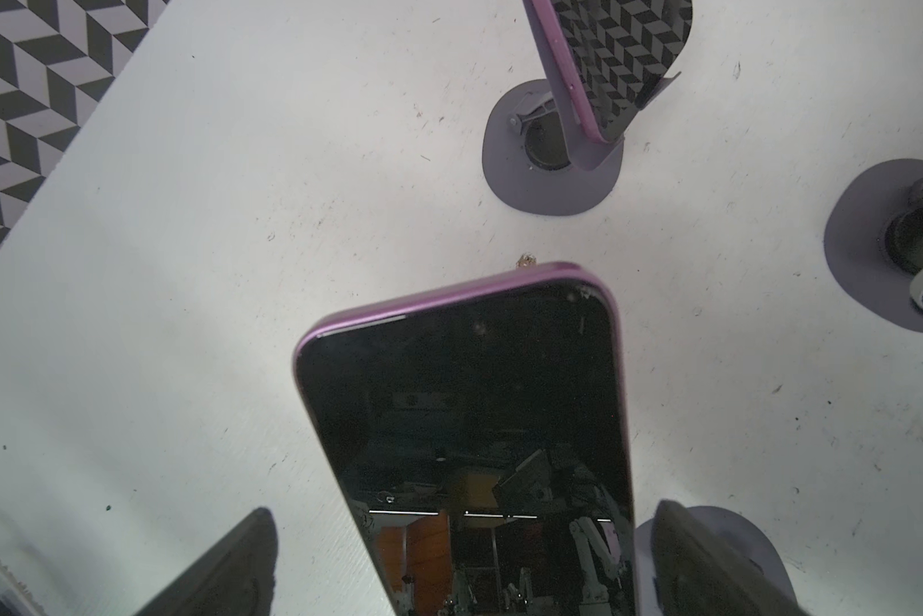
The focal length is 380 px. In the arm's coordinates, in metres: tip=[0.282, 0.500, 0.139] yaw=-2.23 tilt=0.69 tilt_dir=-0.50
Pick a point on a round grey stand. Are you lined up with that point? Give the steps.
Round grey stand: pixel (872, 201)
Going straight down, the gripper lands at: (468, 459)
Offset right in the image ≈ 0.221 m
Offset up in the image ≈ 0.129 m
Image right, in the arm's axes = (cos(yaw), sin(yaw)) = (cos(-2.23), sin(-2.23)) = (-0.612, -0.790)
Image up, in the arm's axes = (-sin(yaw), cos(yaw)) = (0.790, -0.612)
Move = offset right · image right + offset up · image up = 0.221 · (-0.612, -0.790) + 0.129 · (0.790, -0.612) = (-0.033, -0.254) m
New position = tip + move = (0.282, 0.500) + (-0.033, -0.254) = (0.249, 0.246) m
Length of the move = √((-0.033)² + (-0.254)²) = 0.256 m
Lined up (within 0.02 m)? 0.256 ≥ 0.02, so no
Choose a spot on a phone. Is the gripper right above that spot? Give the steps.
Phone: pixel (613, 3)
Going straight down, the gripper lands at: (468, 459)
Offset right in the image ≈ 0.065 m
Offset up in the image ≈ 0.174 m
Image right, in the arm's axes = (cos(yaw), sin(yaw)) = (cos(-2.23), sin(-2.23)) = (-0.612, -0.790)
Image up, in the arm's axes = (-sin(yaw), cos(yaw)) = (0.790, -0.612)
Move = offset right · image right + offset up · image up = 0.065 · (-0.612, -0.790) + 0.174 · (0.790, -0.612) = (0.098, -0.158) m
New position = tip + move = (0.282, 0.500) + (0.098, -0.158) = (0.380, 0.342) m
Length of the move = √(0.098² + (-0.158)²) = 0.186 m
Lined up (within 0.02 m)? 0.186 ≥ 0.02, so no
